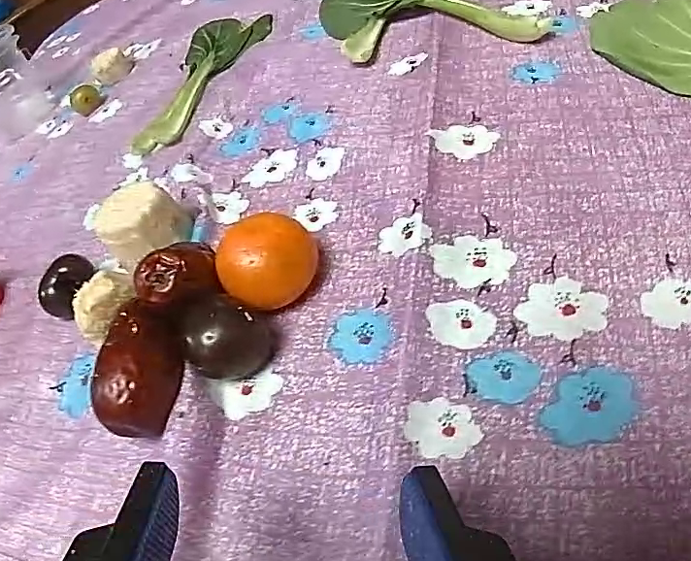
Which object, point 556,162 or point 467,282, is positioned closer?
point 467,282

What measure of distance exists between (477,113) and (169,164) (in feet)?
0.51

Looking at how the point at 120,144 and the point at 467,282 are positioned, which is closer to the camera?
the point at 467,282

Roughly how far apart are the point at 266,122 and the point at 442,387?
0.18 m

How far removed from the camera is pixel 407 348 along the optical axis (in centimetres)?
17.7

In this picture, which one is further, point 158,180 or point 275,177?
point 158,180

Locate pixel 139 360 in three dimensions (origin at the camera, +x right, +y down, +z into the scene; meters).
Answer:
(-0.064, 0.024, 0.175)

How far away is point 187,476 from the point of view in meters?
0.17

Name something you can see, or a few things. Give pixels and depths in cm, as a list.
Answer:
- dark plum [224,339]: 17.9 cm

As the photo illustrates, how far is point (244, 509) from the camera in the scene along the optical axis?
6.19 inches

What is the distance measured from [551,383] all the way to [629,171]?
9.3 centimetres

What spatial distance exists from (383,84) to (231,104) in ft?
0.30

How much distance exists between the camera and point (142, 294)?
18.5 centimetres

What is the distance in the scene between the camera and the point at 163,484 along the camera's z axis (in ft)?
0.35

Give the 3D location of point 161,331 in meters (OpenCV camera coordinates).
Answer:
(-0.058, 0.016, 0.183)

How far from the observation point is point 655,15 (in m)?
0.23

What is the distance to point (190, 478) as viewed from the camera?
169 mm

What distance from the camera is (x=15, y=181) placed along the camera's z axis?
0.37 meters
